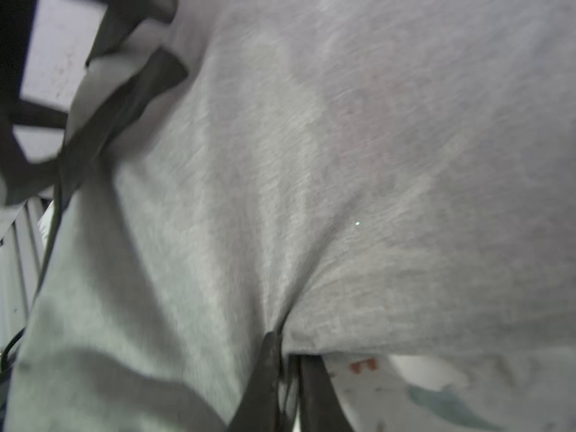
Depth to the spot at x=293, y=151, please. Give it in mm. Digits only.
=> 96
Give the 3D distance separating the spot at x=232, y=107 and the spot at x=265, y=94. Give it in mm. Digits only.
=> 16
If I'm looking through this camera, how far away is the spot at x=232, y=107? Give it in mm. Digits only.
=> 109
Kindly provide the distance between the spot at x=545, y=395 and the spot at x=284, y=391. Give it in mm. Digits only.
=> 94
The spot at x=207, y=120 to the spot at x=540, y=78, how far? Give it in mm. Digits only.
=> 127
